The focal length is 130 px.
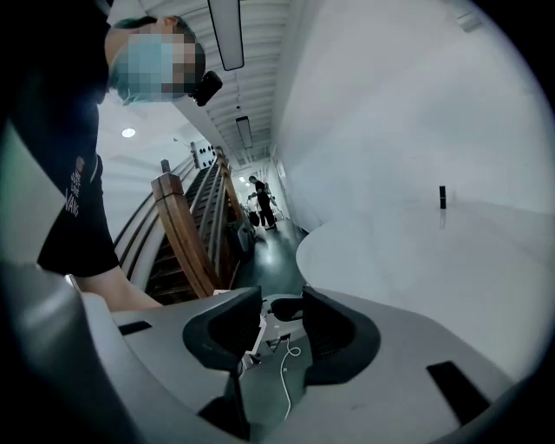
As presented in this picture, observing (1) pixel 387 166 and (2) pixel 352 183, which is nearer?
(1) pixel 387 166

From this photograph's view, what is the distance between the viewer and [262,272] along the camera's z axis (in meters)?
1.763

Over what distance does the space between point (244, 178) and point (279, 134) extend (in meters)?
2.614

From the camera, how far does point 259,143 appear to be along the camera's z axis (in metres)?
3.023

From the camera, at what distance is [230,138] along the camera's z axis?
2.532 meters

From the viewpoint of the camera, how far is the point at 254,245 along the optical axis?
2884 millimetres

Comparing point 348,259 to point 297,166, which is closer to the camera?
point 348,259

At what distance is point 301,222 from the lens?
2.827 meters

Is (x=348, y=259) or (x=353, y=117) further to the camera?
(x=353, y=117)

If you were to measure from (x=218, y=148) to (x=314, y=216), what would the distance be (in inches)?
93.74

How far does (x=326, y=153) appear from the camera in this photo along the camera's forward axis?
3.449ft

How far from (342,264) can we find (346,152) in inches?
34.65

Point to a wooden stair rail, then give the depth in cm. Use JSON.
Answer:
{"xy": [182, 233], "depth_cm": 73.2}

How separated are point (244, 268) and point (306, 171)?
68.37 inches

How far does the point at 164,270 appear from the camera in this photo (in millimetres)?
1523

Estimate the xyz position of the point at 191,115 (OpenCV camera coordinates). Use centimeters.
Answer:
(-122.0, -147.5, 129.5)

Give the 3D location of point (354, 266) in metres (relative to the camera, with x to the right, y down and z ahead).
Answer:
(0.145, 0.086, 0.227)

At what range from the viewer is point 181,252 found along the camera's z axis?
2.445 ft
